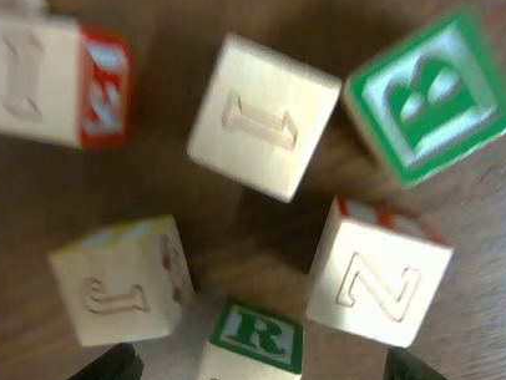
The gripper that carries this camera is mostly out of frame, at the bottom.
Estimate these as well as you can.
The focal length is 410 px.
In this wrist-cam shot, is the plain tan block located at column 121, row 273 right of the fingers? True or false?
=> false
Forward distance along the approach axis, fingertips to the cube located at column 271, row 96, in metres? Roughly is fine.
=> ~0.03 metres
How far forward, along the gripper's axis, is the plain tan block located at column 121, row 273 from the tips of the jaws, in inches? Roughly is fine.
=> ~1 inch
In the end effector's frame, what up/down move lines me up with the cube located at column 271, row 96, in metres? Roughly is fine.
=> 0.06 metres up
